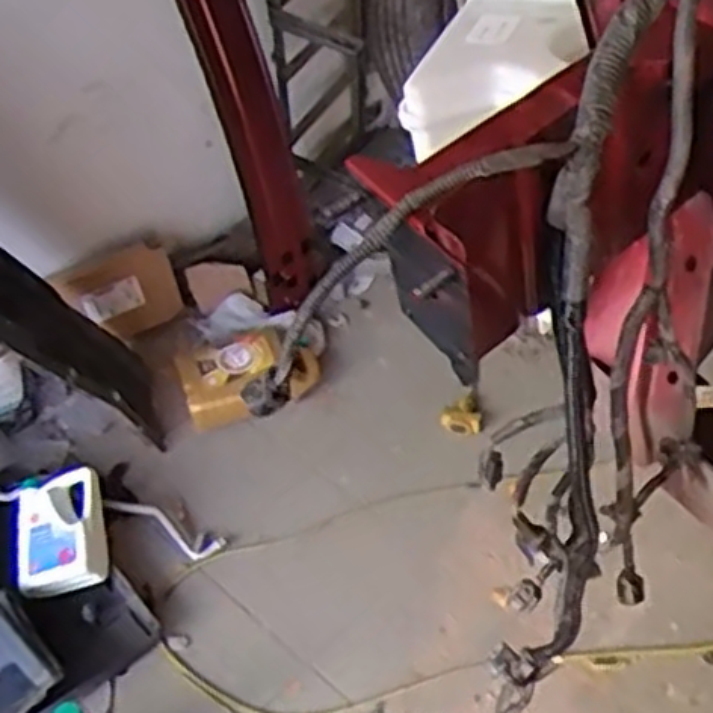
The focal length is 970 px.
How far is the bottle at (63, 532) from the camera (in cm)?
174.7
